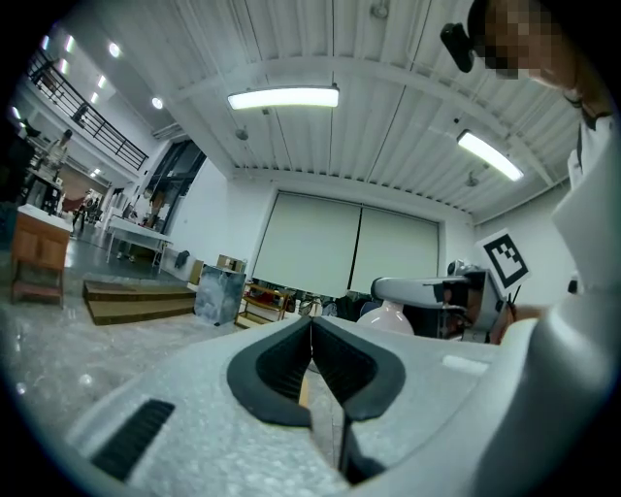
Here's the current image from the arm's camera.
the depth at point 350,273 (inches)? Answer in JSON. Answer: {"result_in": 98.6}
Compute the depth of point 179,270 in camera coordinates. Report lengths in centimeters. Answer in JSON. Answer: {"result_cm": 233.8}
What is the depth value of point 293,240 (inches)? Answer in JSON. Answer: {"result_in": 107.0}
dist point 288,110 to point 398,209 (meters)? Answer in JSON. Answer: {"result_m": 2.527}
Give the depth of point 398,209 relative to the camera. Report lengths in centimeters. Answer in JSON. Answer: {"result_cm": 258.2}
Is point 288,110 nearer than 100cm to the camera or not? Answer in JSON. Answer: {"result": false}
